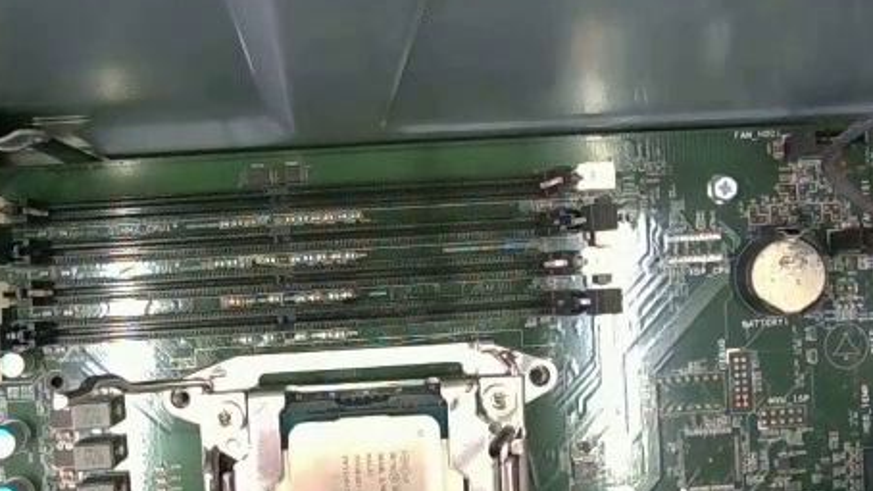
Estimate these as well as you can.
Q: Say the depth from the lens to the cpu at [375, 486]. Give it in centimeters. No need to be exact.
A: 20 cm.
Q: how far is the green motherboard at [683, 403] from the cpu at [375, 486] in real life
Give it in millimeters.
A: 87 mm.
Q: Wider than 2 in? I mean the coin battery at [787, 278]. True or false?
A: False.
